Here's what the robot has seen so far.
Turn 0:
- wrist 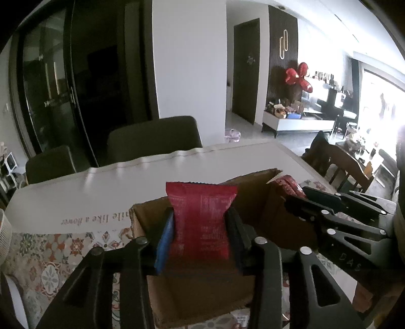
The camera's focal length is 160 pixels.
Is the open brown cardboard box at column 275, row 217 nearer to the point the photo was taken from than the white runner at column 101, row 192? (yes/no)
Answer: Yes
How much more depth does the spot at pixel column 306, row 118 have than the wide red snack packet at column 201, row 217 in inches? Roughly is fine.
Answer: 81 inches
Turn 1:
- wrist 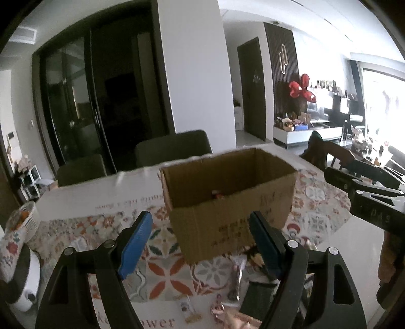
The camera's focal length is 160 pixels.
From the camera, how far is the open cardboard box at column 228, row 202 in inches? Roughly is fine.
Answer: 8 inches
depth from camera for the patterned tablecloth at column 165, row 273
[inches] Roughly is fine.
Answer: 10 inches
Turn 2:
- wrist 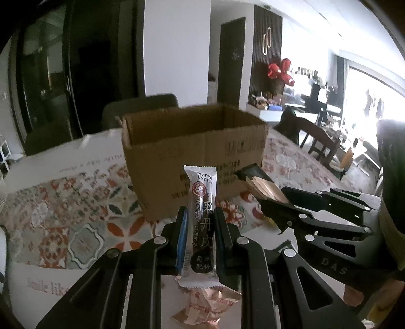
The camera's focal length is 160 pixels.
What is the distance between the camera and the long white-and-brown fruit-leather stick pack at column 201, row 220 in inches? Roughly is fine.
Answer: 4 inches
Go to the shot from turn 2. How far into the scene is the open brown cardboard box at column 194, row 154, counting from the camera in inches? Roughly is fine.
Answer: 8 inches
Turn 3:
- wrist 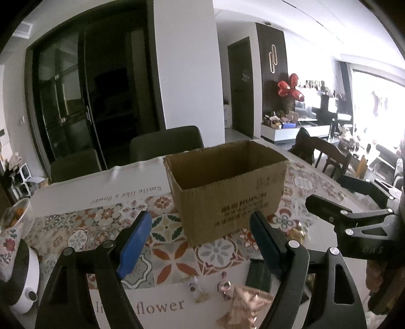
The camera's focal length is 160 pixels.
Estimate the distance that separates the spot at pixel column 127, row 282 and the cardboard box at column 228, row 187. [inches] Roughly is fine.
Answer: 11 inches
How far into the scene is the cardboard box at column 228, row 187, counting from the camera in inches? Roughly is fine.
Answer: 10 inches
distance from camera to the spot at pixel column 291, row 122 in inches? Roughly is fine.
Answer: 89 inches
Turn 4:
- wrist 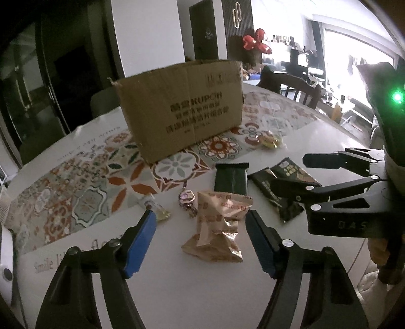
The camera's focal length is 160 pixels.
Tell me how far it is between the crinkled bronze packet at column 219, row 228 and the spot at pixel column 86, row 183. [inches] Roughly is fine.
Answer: 11 inches
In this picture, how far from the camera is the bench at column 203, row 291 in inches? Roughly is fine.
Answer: 5 inches
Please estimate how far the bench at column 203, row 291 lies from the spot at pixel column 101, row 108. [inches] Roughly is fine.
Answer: 30 inches
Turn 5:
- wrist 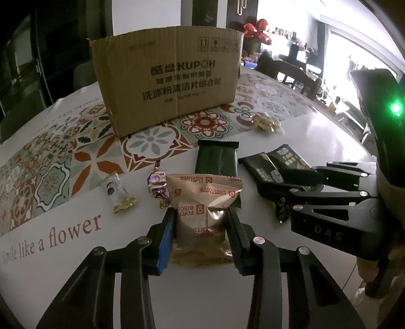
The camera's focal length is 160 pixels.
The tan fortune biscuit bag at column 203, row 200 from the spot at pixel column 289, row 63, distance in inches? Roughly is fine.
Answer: 160 inches
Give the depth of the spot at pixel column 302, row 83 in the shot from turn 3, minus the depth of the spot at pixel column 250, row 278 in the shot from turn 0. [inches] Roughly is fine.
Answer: 81 inches
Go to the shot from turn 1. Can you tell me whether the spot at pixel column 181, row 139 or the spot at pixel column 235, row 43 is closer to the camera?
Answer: The spot at pixel column 181, row 139
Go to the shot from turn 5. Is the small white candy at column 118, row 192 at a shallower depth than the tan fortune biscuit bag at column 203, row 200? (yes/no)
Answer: No
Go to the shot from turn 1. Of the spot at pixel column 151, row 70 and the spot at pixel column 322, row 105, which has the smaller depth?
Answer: The spot at pixel column 151, row 70
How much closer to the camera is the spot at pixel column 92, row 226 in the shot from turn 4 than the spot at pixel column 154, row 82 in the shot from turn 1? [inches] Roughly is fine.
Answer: 42 inches
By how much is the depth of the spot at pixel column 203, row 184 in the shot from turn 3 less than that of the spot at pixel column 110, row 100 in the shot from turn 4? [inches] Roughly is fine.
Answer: 7 inches
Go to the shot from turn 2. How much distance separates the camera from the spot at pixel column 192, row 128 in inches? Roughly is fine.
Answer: 13 inches
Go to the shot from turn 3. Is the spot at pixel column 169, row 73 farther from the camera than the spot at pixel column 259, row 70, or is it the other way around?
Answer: The spot at pixel column 259, row 70
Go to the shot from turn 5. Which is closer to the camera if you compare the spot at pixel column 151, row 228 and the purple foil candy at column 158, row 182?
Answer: The spot at pixel column 151, row 228
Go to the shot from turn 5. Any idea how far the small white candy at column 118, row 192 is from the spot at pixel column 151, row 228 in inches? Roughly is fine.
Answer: 3 inches
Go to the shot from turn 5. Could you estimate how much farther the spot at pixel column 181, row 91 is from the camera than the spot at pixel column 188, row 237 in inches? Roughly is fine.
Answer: 4 inches
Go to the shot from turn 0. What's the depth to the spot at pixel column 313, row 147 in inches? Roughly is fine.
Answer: 23 inches
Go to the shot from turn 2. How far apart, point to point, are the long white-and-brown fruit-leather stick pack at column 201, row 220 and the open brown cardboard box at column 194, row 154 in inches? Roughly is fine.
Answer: 4 inches
